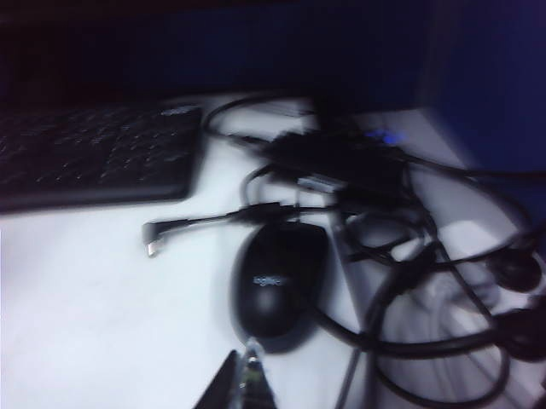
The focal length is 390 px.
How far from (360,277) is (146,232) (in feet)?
0.640

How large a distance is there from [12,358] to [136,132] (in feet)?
0.800

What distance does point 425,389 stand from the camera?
228 millimetres

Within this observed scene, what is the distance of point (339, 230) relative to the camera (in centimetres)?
36.4

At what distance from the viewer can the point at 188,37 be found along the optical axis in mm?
544

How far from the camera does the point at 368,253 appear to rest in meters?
0.347

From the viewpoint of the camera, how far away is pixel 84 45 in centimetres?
53.5

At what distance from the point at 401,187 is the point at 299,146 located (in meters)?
0.106

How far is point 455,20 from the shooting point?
0.508m

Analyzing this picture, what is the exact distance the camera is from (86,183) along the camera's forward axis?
36.3 cm

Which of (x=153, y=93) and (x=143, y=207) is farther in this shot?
(x=153, y=93)

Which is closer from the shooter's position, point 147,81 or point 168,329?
point 168,329

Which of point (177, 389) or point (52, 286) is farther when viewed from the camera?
point (52, 286)

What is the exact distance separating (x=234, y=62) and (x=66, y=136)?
26.5cm

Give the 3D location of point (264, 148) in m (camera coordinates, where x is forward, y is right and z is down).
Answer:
(0.391, -0.013, -0.055)

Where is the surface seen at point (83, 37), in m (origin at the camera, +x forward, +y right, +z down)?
(0.530, -0.265, -0.225)

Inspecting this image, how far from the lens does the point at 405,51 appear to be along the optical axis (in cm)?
58.1
